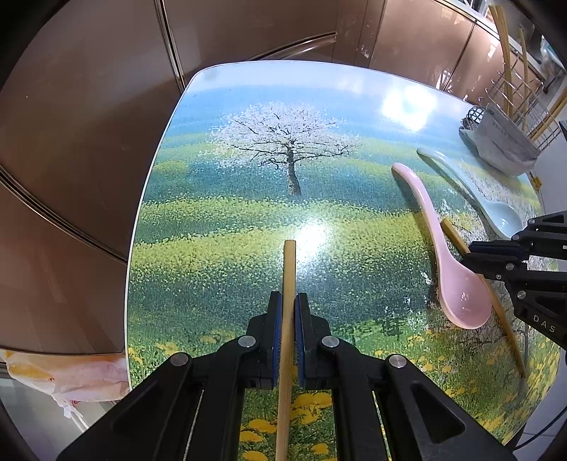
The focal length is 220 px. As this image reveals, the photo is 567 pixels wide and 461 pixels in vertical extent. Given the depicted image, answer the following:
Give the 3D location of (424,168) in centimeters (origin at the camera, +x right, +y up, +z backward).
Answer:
(13.3, 7.2, -17.6)

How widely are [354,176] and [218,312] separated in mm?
141

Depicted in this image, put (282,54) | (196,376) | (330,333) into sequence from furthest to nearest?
(282,54), (330,333), (196,376)

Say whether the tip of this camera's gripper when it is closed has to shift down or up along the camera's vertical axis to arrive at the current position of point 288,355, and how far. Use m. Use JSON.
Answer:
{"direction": "down", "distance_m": 0.031}

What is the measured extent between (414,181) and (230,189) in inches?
5.71

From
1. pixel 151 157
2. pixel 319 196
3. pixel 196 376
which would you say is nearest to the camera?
pixel 196 376

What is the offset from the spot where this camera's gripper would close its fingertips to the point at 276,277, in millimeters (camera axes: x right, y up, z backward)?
(-7, 13, -3)

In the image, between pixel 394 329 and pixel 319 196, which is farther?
pixel 319 196

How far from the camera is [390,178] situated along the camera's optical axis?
167 mm

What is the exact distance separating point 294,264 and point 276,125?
133 millimetres

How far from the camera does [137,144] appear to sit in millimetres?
234

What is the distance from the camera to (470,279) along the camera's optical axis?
120 mm

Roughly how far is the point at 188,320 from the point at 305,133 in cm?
17.7

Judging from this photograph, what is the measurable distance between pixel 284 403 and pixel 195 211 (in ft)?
0.460

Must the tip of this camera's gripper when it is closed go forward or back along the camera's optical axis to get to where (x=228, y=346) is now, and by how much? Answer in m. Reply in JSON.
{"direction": "back", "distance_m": 0.054}

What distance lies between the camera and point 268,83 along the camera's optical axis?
0.213 m

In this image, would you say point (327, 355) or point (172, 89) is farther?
point (172, 89)

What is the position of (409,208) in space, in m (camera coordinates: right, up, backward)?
(0.099, 0.027, -0.157)

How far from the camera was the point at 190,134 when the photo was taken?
6.93 inches

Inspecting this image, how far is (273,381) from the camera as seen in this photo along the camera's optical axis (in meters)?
0.068

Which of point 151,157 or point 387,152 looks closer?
point 387,152

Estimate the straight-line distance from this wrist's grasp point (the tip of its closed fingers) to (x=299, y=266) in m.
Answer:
0.022

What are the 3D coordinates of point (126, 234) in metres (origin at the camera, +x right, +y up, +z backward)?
(-0.277, 0.012, -0.301)

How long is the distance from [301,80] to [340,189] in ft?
0.573

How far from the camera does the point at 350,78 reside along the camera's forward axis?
23.2cm

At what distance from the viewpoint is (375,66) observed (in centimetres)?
88.3

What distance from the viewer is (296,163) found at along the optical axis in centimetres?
16.6
